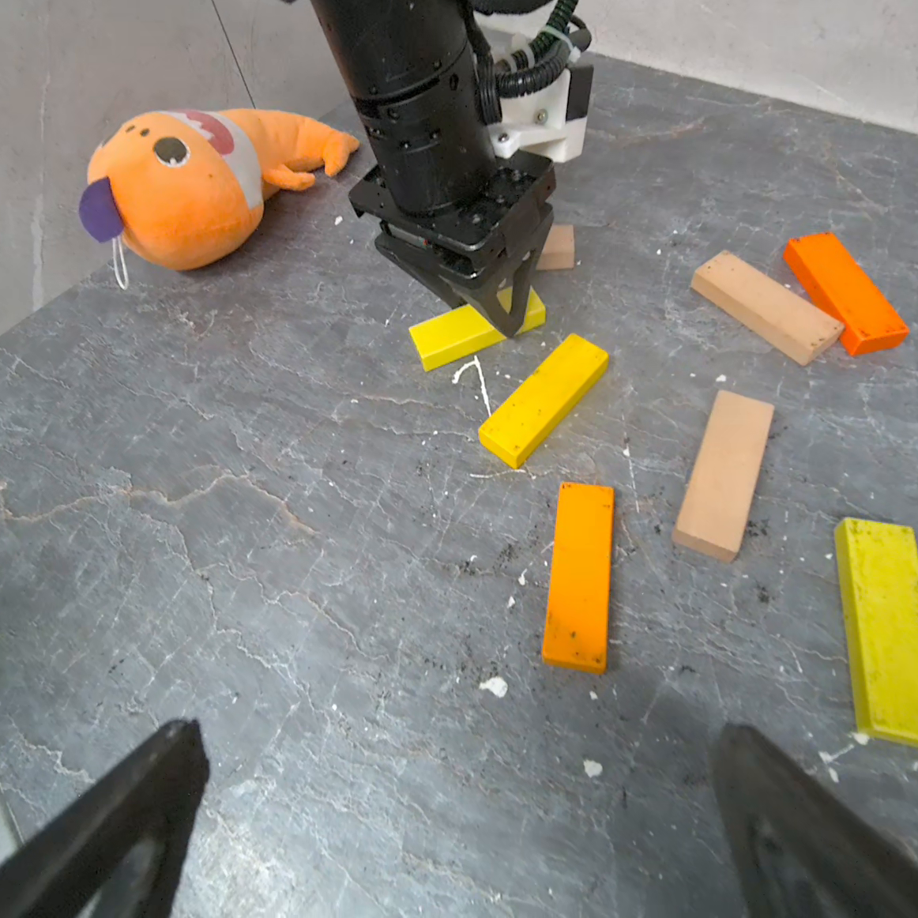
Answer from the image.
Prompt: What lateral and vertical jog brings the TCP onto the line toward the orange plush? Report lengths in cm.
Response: 20.7 cm to the left and 6.9 cm up

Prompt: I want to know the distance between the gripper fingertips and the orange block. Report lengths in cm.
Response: 17.3 cm

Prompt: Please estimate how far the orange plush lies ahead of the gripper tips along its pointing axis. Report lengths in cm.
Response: 35.0 cm

